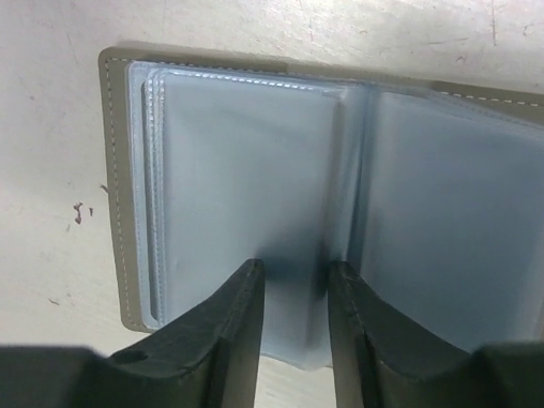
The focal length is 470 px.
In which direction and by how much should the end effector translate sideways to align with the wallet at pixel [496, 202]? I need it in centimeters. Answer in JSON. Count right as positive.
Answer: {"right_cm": 5.5}
